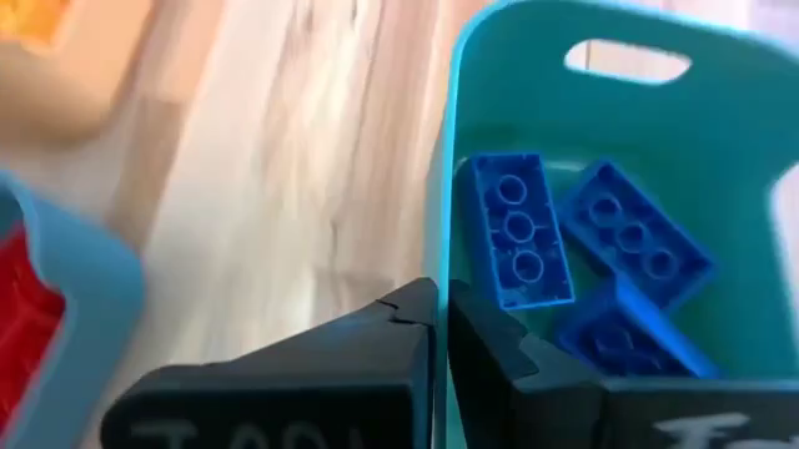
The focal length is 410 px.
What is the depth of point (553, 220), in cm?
16.6
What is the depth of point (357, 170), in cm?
22.0
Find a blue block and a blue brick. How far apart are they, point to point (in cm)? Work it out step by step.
Blue block: at (514, 245), depth ≈ 16.5 cm
Blue brick: at (617, 332), depth ≈ 15.7 cm
Difference in the image plane ≈ 5.1 cm
Depth difference = 16.5 - 15.7 = 0.8 cm
Total distance = √(difference in the image plane² + depth difference²) = √(5.1² + 0.8²) = 5.2 cm
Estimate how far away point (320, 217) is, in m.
0.214
